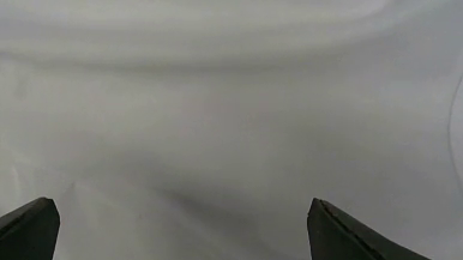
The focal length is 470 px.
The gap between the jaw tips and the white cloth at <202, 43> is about 0.102 meters.
